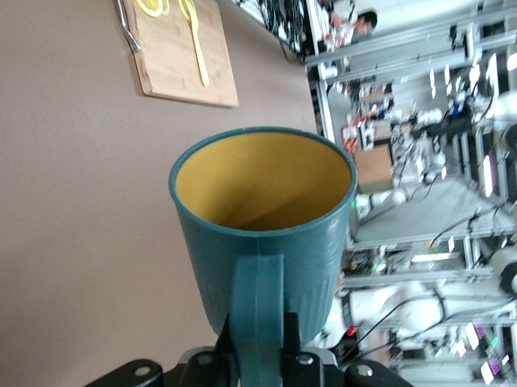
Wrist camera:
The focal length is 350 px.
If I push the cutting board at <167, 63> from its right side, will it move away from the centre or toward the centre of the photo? Away from the centre.
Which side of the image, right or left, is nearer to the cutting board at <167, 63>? Left.
